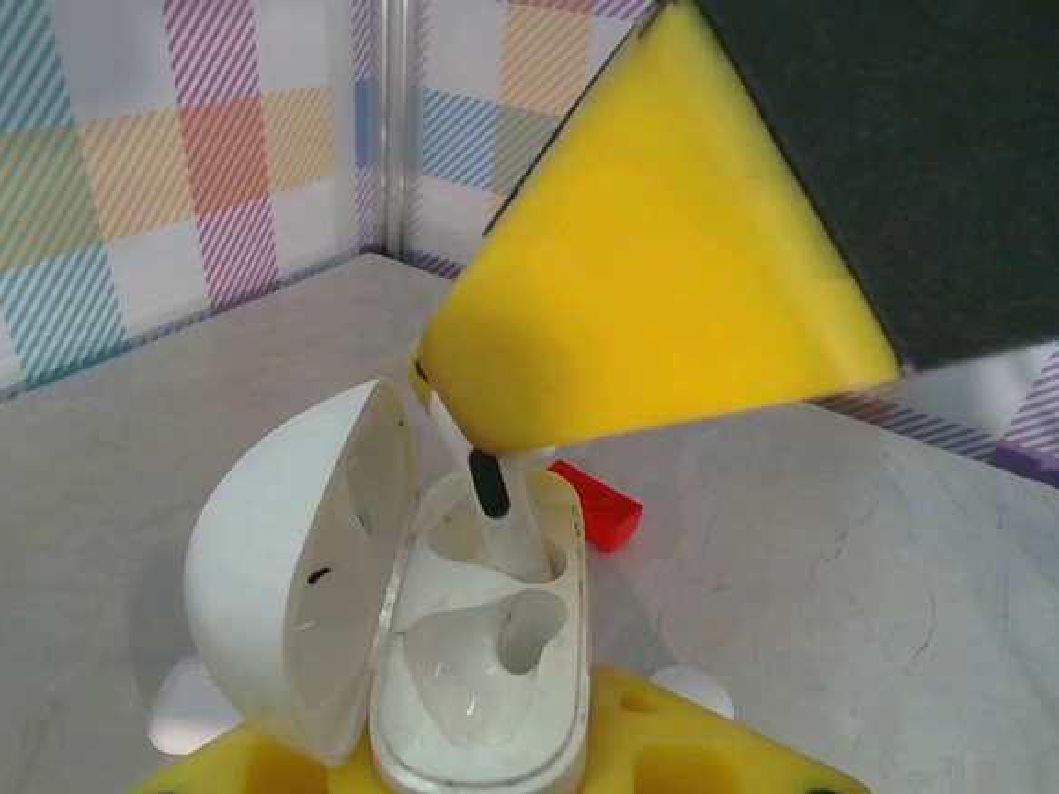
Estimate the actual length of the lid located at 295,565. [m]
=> Around 0.033 m long.
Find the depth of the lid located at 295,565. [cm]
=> Somewhere near 5.9 cm.
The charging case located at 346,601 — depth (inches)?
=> Depth: 2.7 in.
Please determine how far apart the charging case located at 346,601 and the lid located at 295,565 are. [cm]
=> approx 1.2 cm
